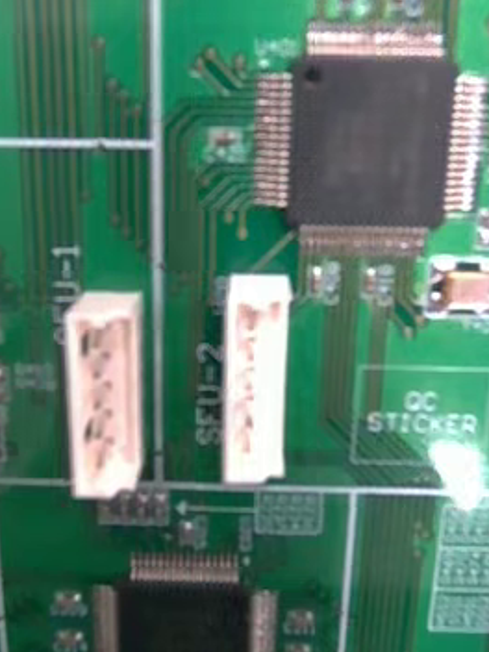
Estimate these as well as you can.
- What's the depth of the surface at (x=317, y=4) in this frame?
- It's 4.3 centimeters away.
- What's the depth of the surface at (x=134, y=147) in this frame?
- It's 4.5 centimeters away.
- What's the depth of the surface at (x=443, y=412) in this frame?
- It's 5.0 centimeters away.
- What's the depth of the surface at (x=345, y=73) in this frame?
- It's 4.3 centimeters away.
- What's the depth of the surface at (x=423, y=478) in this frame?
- It's 5.2 centimeters away.
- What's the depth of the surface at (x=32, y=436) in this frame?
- It's 5.1 centimeters away.
